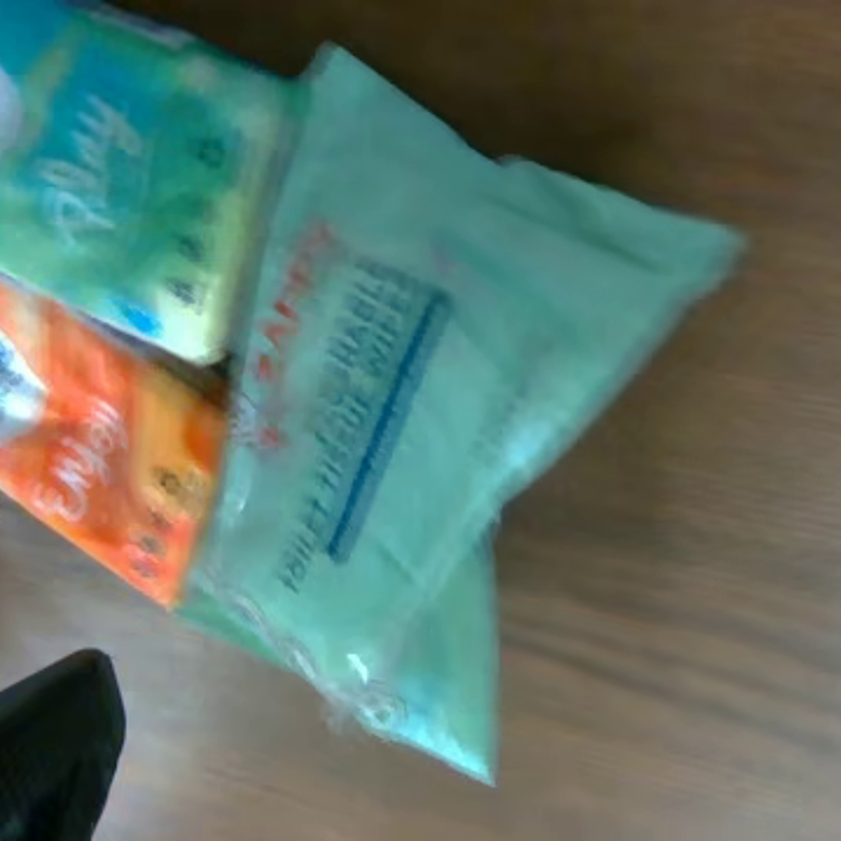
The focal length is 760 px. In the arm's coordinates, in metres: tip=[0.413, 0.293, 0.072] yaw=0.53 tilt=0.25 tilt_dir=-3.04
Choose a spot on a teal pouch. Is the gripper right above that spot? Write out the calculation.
Teal pouch: pixel (409, 445)
Going straight down, the gripper lands at: (578, 467)
Error right in the image ~ -0.022 m
Error up in the image ~ 0.019 m
Image right, in the arm's axes = (cos(yaw), sin(yaw)) = (cos(0.53), sin(0.53)) = (0.863, 0.506)
Image up, in the arm's axes = (-sin(yaw), cos(yaw)) = (-0.506, 0.863)
Move = error right * image right + error up * image up = -0.022 * (0.863, 0.506) + 0.019 * (-0.506, 0.863) = (-0.029, 0.005) m
New position = tip + move = (0.413, 0.293) + (-0.029, 0.005) = (0.384, 0.298) m
Distance to move = sqrt((-0.029)**2 + 0.005**2) = 0.029 m
Lined up (within 0.02 m)? 0.029 >= 0.02, so no
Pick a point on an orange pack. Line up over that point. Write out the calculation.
Orange pack: pixel (71, 456)
Going straight down, the gripper lands at: (578, 467)
Error right in the image ~ -0.107 m
Error up in the image ~ 0.004 m
Image right, in the arm's axes = (cos(yaw), sin(yaw)) = (cos(0.53), sin(0.53)) = (0.863, 0.506)
Image up, in the arm's axes = (-sin(yaw), cos(yaw)) = (-0.506, 0.863)
Move = error right * image right + error up * image up = -0.107 * (0.863, 0.506) + 0.004 * (-0.506, 0.863) = (-0.094, -0.051) m
New position = tip + move = (0.413, 0.293) + (-0.094, -0.051) = (0.319, 0.242) m
Distance to move = sqrt((-0.094)**2 + (-0.051)**2) = 0.107 m
Lined up before the move (within 0.02 m)? 0.107 >= 0.02, so no
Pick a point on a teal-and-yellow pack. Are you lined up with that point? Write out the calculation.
Teal-and-yellow pack: pixel (106, 162)
Going straight down, the gripper lands at: (578, 467)
Error right in the image ~ -0.083 m
Error up in the image ~ 0.064 m
Image right, in the arm's axes = (cos(yaw), sin(yaw)) = (cos(0.53), sin(0.53)) = (0.863, 0.506)
Image up, in the arm's axes = (-sin(yaw), cos(yaw)) = (-0.506, 0.863)
Move = error right * image right + error up * image up = -0.083 * (0.863, 0.506) + 0.064 * (-0.506, 0.863) = (-0.104, 0.013) m
New position = tip + move = (0.413, 0.293) + (-0.104, 0.013) = (0.309, 0.306) m
Distance to move = sqrt((-0.104)**2 + 0.013**2) = 0.105 m
Lined up (within 0.02 m)? 0.105 >= 0.02, so no
